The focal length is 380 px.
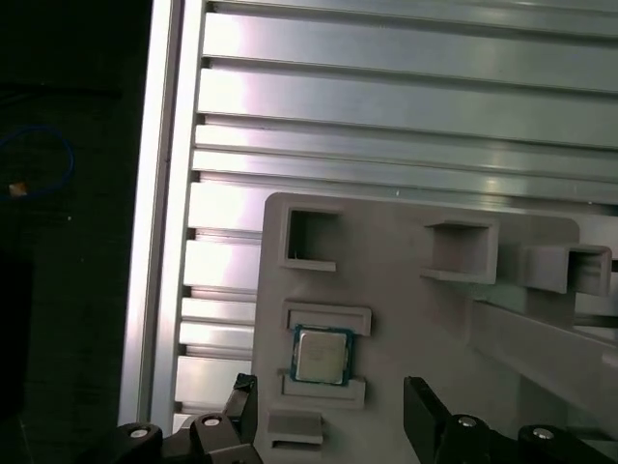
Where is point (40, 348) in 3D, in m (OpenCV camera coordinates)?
(-0.781, 0.324, 1.095)

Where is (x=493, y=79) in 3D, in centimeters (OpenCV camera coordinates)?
(13.1, -11.2, 26.9)

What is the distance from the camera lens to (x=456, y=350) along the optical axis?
10.18 inches

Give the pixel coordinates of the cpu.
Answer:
(323, 357)

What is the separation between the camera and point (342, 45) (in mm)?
268

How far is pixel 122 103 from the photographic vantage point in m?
1.111

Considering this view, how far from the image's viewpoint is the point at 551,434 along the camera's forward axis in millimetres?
98

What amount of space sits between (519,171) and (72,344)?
1.229 m

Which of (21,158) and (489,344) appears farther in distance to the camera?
(21,158)

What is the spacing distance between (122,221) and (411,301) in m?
1.052

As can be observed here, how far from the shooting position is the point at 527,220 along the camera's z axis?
0.262m

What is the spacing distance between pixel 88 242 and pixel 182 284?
1008 mm

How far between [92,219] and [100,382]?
1.548ft

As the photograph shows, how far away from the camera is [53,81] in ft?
3.632

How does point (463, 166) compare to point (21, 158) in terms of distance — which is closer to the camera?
point (463, 166)

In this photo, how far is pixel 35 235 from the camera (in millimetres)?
1103

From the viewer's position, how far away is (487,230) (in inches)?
8.88

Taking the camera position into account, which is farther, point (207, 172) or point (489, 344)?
point (207, 172)
